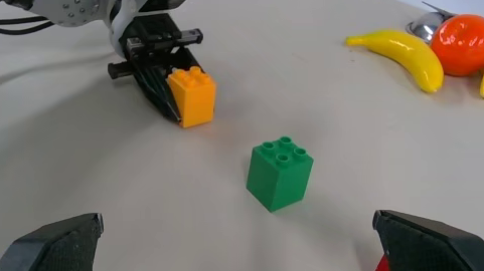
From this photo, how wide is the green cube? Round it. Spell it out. Four centimetres
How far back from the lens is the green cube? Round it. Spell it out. Twenty-seven centimetres
